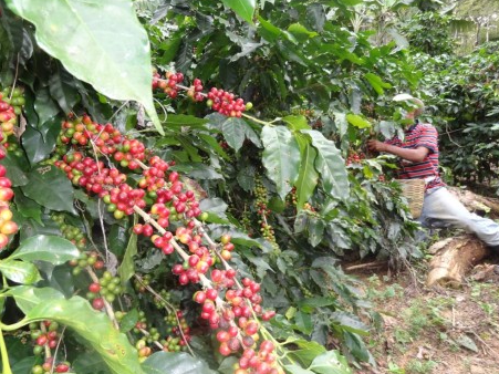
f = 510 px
Does the surface at (x=69, y=38) or the striped shirt at (x=428, y=163) sit farther from the camera?

the striped shirt at (x=428, y=163)

Does the surface at (x=461, y=112) or the bare wood at (x=454, y=259) sit farther from the camera?

the surface at (x=461, y=112)

Does the surface at (x=103, y=169) or the woven basket at (x=414, y=195) sit farther from the camera?

the woven basket at (x=414, y=195)

